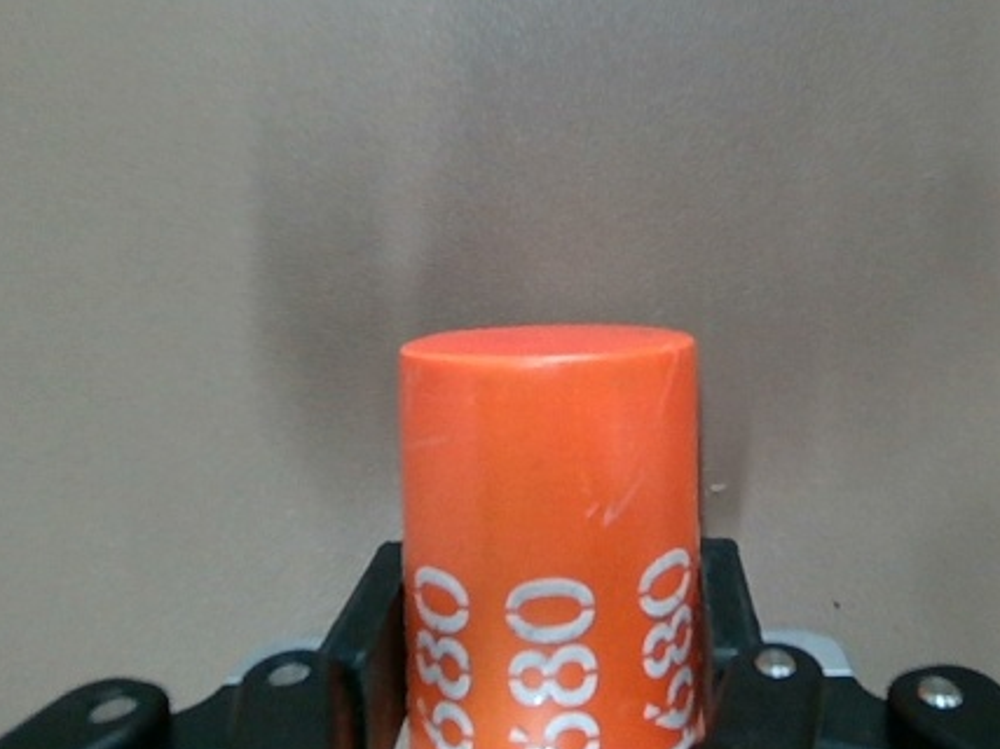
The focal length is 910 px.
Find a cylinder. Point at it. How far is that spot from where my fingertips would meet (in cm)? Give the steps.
Where the fingertips would meet: pixel (559, 589), depth ≈ 16.4 cm
Cylinder: pixel (549, 436), depth ≈ 12.1 cm
Forward = object depth − fingertip depth = 12.1 − 16.4 = -4.3 cm
Right of the fingertips ≈ 0.1 cm
Down from the fingertips ≈ -3.7 cm
Distance = √(forward² + right² + down²) = √((-4.3)² + 0.1² + (-3.7)²) = 5.7 cm
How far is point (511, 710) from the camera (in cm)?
12.3
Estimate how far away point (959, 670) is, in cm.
10.9
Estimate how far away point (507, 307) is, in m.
0.174
